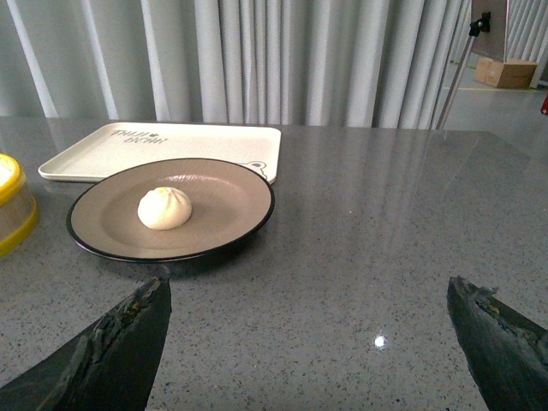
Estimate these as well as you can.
Estimate the distance between the camera and the point at (218, 143). I need it in cm. Number only.
68.0

Looking at this photo, what's the depth of the point at (510, 346)? I need it in cm. Number only.
7.6

The point at (354, 357) or the point at (131, 50), which one's closer?
point at (354, 357)

Pick the nearer of the point at (187, 126) and the point at (500, 56).
point at (187, 126)

Find out if the point at (332, 175) is farther than 89 cm from the camera
(Y/N)
N

Taking depth into account, what's the distance between the point at (354, 357) and the point at (500, 56)? I need it in cm. Number only.
111.3

